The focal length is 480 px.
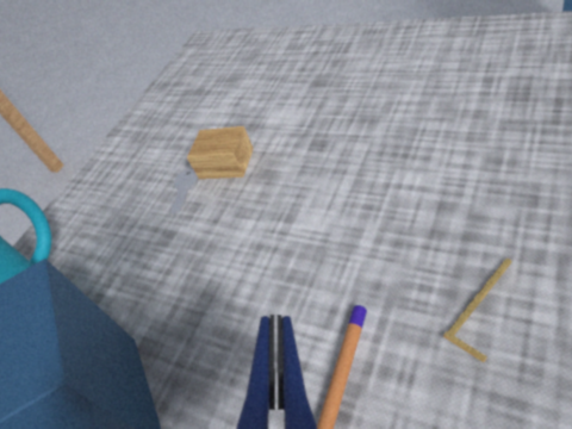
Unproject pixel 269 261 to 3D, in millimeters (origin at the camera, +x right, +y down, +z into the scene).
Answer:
(-10, 29, 298)

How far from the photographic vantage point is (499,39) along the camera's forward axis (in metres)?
0.377

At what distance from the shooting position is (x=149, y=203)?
36.6 cm

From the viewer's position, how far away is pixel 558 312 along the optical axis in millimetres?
232

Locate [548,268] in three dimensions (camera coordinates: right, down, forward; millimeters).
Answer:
(132, 27, 247)

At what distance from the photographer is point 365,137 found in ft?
1.139

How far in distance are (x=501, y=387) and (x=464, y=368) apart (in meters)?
0.017

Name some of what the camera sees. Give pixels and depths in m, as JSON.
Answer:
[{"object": "hex key", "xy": [471, 310], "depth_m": 0.241}, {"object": "block", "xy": [221, 153], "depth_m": 0.344}, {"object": "pen", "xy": [342, 368], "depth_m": 0.235}]

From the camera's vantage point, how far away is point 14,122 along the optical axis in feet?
4.893

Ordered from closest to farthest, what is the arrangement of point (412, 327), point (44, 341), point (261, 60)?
1. point (44, 341)
2. point (412, 327)
3. point (261, 60)

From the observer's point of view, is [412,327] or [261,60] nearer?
[412,327]

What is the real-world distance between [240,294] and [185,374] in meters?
0.055

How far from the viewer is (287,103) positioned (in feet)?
1.313

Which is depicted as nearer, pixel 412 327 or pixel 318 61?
pixel 412 327

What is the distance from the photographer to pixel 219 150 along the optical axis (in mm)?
346

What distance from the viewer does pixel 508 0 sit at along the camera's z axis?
1.574 meters

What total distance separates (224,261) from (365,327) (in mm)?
102

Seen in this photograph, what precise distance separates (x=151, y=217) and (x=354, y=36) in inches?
9.60
